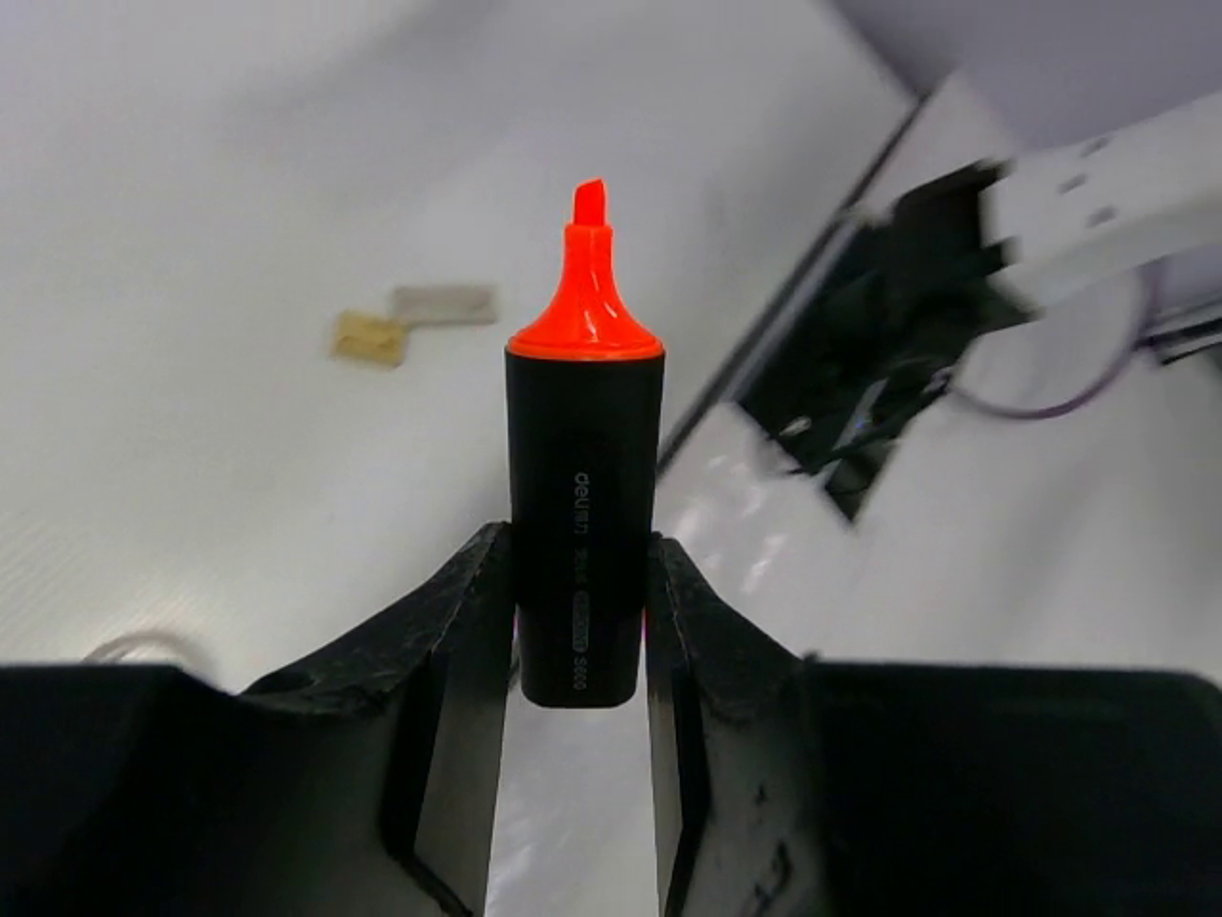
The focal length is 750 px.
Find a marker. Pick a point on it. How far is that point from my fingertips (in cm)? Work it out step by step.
Where the fingertips would meet: pixel (580, 549), depth ≈ 14.9 cm
Marker: pixel (583, 371), depth ≈ 12.5 cm
Ahead = object depth − fingertip depth = 12.5 − 14.9 = -2.4 cm
Right of the fingertips ≈ 0.1 cm
Down from the fingertips ≈ -3.2 cm
Total distance = √(ahead² + right² + down²) = √((-2.4)² + 0.1² + (-3.2)²) = 4.0 cm
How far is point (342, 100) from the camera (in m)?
0.42
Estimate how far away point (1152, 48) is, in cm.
52.4
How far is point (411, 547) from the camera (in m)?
0.38
